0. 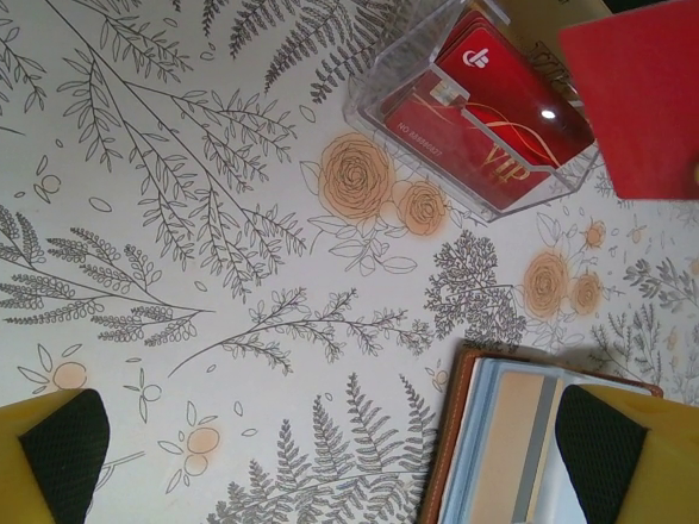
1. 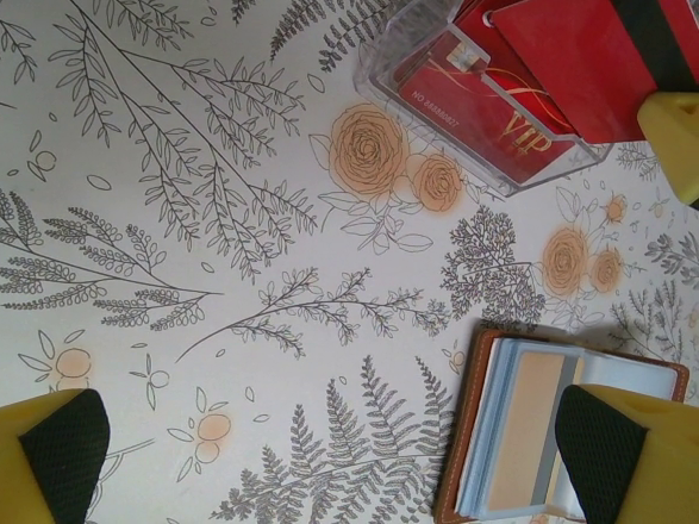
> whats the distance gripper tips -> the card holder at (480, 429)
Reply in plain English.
Around 17.4 centimetres, I'd say.
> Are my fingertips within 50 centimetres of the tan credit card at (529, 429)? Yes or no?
Yes
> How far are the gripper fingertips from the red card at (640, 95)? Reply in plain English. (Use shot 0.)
14.2 centimetres, roughly.
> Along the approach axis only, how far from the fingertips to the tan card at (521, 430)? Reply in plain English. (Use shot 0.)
Something like 11.7 centimetres.
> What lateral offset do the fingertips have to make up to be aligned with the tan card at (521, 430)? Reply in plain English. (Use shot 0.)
Approximately 11.0 centimetres right.
